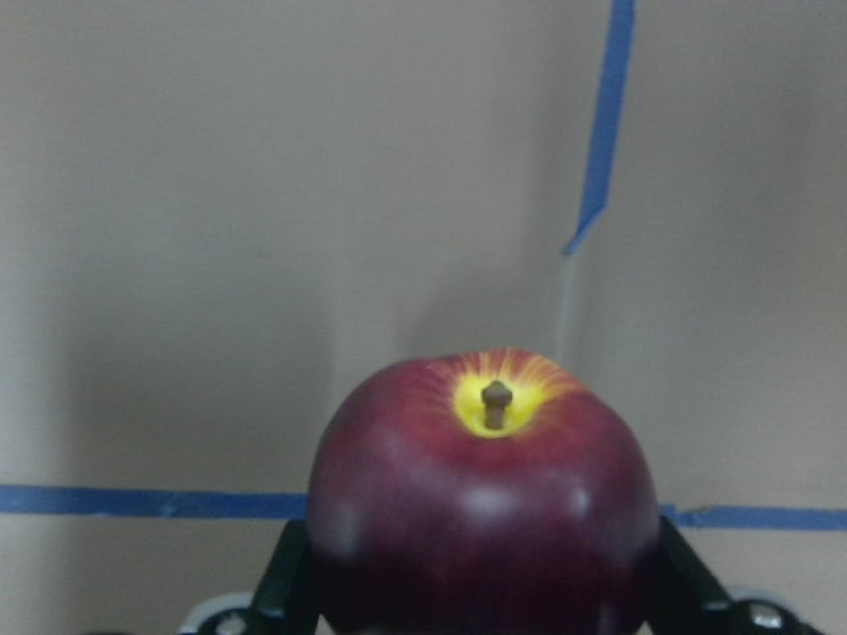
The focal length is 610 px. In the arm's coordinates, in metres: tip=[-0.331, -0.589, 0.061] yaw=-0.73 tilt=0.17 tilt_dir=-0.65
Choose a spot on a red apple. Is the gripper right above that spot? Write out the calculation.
Red apple: at (483, 499)
Going straight down, the gripper lands at: (474, 539)
Gap right in the image ≈ -0.006 m
Gap up in the image ≈ 0.025 m
Image right, in the arm's axes = (cos(yaw), sin(yaw)) = (cos(-0.73), sin(-0.73)) = (0.745, -0.667)
Image up, in the arm's axes = (-sin(yaw), cos(yaw)) = (0.667, 0.745)
Move = gap right × image right + gap up × image up = -0.006 × (0.745, -0.667) + 0.025 × (0.667, 0.745) = (0.012, 0.023) m
New position = tip + move = (-0.331, -0.589) + (0.012, 0.023) = (-0.319, -0.566) m
Distance to move = √(0.012² + 0.023²) = 0.026 m
Lined up (within 0.02 m)? 0.026 ≥ 0.02, so no
